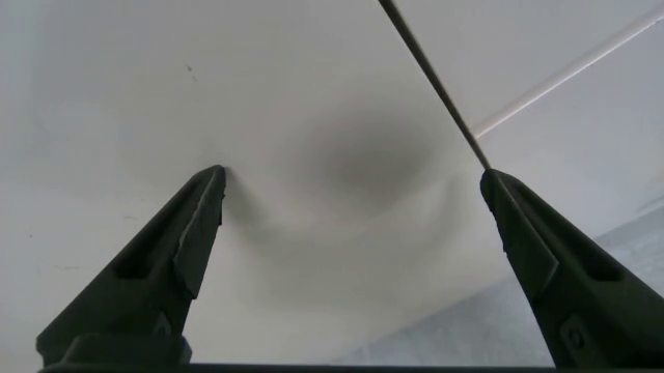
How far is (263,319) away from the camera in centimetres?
27.6

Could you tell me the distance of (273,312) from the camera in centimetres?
27.2
